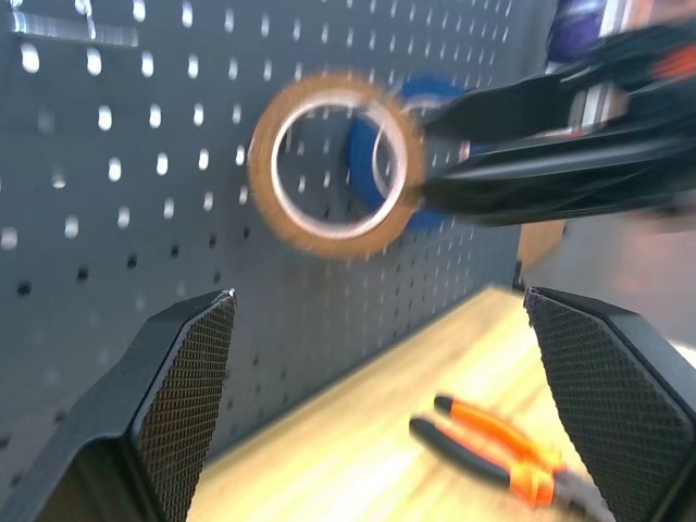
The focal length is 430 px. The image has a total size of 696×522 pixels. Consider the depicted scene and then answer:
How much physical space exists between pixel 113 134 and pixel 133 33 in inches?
1.75

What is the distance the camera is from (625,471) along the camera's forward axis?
0.069 m

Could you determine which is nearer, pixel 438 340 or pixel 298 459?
pixel 298 459

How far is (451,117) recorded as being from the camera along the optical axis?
206 mm

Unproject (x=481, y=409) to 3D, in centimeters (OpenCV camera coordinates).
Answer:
(10.3, 11.3, 33.0)

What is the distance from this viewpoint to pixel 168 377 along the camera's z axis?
2.58 inches

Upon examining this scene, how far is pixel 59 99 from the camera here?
6.84 inches

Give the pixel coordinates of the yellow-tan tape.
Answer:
(333,163)

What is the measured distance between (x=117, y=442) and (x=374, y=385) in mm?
335

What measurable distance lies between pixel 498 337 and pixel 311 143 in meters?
0.287

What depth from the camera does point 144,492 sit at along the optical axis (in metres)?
0.060

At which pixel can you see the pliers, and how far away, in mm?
(532, 482), 268 mm

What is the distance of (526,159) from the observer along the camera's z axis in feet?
0.483

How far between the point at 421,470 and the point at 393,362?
12.3 cm

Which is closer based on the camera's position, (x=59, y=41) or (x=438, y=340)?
(x=59, y=41)

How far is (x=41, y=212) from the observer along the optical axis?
18.1cm

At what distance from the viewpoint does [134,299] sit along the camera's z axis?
223 millimetres

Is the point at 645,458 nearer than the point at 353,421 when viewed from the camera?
Yes

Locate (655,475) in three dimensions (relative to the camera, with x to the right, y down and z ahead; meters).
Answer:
(0.046, 0.032, 0.063)
